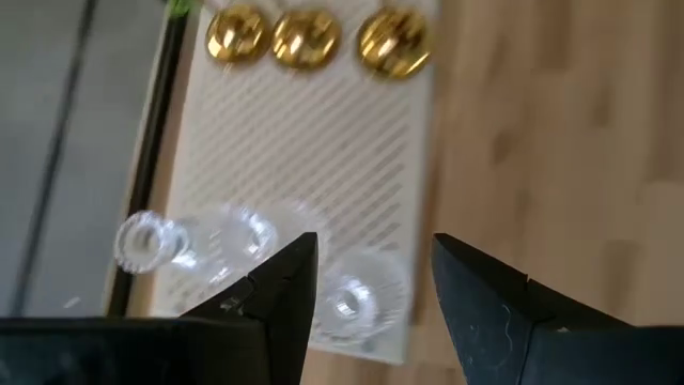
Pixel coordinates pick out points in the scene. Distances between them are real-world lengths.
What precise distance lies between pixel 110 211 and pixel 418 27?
187.4cm

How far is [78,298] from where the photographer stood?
168.3 cm

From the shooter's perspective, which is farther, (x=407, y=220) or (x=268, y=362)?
(x=407, y=220)

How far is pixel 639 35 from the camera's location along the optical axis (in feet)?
1.276

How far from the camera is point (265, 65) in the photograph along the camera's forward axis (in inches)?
12.32

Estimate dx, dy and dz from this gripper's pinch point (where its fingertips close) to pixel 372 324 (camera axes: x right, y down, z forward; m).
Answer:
(0.011, 0.080, 0.157)

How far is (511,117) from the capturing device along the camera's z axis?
409mm

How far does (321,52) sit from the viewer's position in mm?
299

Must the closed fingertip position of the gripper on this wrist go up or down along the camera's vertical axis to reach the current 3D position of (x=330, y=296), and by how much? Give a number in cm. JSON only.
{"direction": "down", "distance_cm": 6.1}

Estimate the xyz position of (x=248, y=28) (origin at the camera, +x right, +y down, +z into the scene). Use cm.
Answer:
(-8.7, -15.2, 31.2)

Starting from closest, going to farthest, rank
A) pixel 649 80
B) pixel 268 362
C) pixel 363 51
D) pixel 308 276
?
1. pixel 268 362
2. pixel 308 276
3. pixel 363 51
4. pixel 649 80

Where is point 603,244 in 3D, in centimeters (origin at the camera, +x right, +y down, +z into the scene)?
(28.3, 5.3, 37.5)

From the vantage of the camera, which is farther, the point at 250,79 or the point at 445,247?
the point at 250,79

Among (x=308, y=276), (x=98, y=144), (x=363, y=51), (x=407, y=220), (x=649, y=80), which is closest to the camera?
(x=308, y=276)

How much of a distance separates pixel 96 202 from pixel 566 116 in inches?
79.21

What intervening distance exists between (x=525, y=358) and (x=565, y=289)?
388mm

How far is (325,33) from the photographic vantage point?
29.7 centimetres

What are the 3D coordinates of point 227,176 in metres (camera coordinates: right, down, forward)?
(-0.105, -0.017, 0.309)

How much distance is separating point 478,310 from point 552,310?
18mm

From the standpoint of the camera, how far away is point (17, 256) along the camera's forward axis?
1821 millimetres

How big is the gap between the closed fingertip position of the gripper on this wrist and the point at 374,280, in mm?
168

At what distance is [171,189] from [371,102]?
20.0 centimetres

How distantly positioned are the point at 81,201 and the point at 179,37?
1.683m

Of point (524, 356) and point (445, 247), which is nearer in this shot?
point (524, 356)

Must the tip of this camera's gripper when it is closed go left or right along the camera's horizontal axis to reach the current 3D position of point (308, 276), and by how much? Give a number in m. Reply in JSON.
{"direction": "left", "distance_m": 0.019}

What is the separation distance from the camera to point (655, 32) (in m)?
0.386

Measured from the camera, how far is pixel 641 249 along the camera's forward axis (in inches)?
14.42
